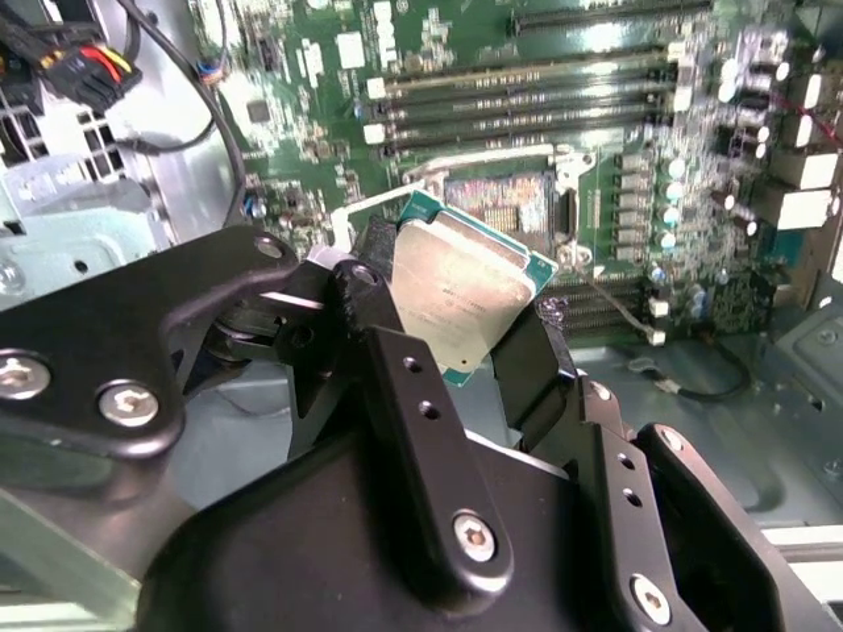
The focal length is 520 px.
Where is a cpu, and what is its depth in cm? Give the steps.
Pixel: (465, 283)
Edge pixels: (396, 234), (508, 327)
Span in the image = √((508 − 396)² + (327 − 234)²) = 146 px
Actual span ≈ 4.4 cm
Depth = focal length × actual span / span in the image = 520 × 4.4 / 146 = 15.7 cm
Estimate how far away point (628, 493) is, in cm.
8.8
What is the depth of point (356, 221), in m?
0.30
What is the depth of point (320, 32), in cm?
25.1
